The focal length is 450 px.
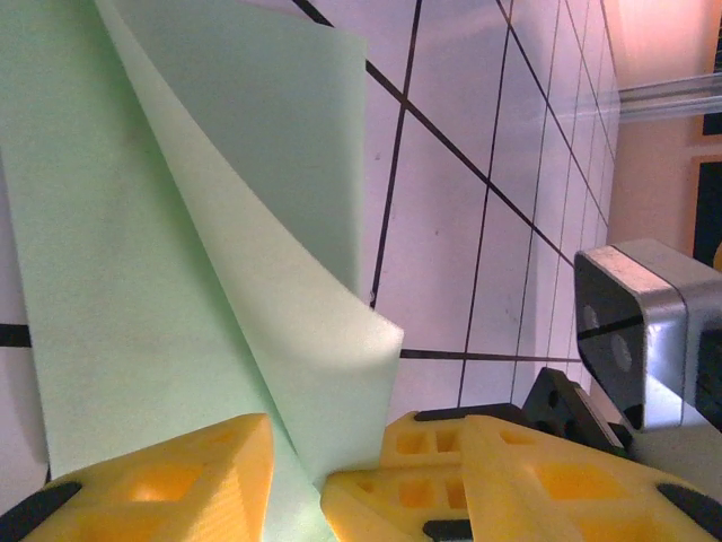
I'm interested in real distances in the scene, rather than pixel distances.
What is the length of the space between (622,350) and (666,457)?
0.107ft

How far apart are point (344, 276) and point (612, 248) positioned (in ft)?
0.274

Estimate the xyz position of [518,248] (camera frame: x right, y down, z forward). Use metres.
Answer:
(0.112, -0.017, 0.312)

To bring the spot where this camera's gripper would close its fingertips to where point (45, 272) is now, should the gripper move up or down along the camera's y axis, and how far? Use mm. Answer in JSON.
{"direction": "up", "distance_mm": 34}

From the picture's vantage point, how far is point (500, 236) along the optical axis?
282 mm

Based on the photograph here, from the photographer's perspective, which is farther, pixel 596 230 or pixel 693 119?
pixel 693 119

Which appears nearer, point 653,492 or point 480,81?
point 653,492

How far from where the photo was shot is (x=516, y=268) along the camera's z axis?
1.026 ft

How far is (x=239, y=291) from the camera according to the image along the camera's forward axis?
0.114 meters

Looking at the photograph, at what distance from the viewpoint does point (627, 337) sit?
0.371 feet

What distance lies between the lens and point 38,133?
8.0cm

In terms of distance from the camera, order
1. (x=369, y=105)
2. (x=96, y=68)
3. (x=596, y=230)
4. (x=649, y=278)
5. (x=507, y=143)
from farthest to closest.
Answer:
1. (x=596, y=230)
2. (x=507, y=143)
3. (x=369, y=105)
4. (x=649, y=278)
5. (x=96, y=68)

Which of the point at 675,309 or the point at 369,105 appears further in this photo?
the point at 369,105

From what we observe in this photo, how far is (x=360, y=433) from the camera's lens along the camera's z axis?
0.137 metres

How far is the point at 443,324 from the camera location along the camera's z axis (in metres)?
0.223

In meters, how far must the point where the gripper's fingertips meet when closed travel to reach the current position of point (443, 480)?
0.051

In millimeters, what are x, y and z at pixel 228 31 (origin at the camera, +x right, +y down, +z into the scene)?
(-32, -60, 110)

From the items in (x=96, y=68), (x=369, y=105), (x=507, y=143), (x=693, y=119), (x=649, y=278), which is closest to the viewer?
(x=96, y=68)

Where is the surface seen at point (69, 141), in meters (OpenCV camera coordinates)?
(-0.055, -0.025, 0.084)

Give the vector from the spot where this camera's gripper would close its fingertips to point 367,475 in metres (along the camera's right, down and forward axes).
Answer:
(0.001, 0.028, 0.044)

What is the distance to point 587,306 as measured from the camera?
0.134 metres

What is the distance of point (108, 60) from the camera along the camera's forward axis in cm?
8.8

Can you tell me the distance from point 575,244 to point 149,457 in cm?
49.0

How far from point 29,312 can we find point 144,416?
0.111 ft

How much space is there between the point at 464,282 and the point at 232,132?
16.0 centimetres

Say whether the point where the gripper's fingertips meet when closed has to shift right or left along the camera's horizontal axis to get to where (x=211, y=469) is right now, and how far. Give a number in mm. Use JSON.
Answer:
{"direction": "left", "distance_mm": 24}

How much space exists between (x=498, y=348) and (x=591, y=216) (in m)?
0.336
